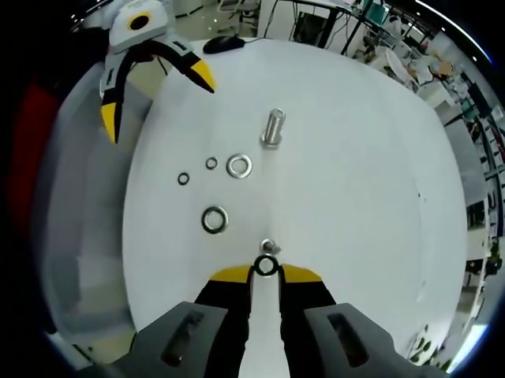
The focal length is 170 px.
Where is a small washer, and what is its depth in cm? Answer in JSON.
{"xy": [237, 157], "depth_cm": 23.5}
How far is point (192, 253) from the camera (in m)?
0.198
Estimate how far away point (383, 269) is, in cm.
20.8
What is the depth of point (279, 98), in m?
0.274
